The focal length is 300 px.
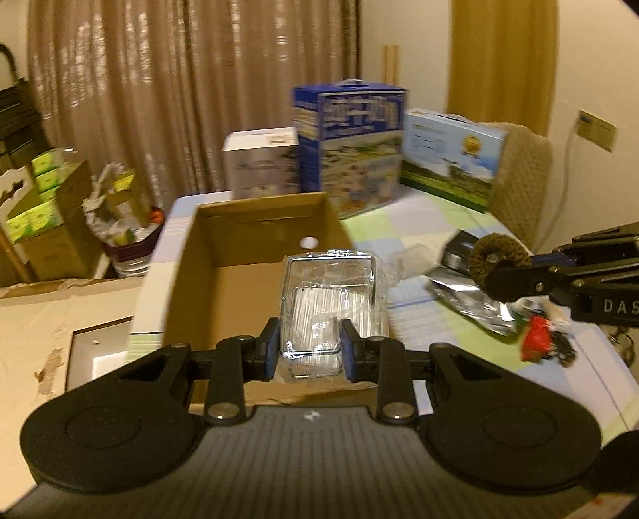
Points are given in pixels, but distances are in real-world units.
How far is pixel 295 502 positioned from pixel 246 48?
160.0cm

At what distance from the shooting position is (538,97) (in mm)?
714

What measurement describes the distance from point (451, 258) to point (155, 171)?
157.5 cm

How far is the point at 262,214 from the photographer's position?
0.471 meters

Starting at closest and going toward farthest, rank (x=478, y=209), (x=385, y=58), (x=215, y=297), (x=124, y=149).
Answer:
(x=215, y=297) < (x=478, y=209) < (x=385, y=58) < (x=124, y=149)

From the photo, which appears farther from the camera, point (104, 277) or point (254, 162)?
point (104, 277)

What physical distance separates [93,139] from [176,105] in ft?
1.787

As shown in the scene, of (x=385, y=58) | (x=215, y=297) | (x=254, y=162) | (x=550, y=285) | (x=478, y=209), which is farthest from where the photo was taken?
(x=385, y=58)

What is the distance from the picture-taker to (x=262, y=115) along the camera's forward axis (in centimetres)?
144.4

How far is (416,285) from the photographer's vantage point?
48.3 cm

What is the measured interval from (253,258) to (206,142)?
1173mm

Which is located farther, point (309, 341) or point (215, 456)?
point (309, 341)

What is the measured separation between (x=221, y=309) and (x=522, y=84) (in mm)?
1085

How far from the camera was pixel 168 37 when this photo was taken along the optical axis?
1.049m

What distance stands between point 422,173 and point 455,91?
0.283m

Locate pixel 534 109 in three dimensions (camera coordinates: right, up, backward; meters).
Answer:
(0.790, 0.505, -0.742)

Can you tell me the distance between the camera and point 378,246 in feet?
1.873

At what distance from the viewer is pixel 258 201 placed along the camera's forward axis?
0.457 m

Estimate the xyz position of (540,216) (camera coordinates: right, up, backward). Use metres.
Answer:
(0.914, 0.142, -0.927)

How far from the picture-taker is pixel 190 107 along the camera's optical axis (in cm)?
128.5

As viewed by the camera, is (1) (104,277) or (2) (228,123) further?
(2) (228,123)

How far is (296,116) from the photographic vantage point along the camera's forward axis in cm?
54.2

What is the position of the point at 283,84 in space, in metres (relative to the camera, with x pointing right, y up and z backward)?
(-0.147, 0.857, -1.348)
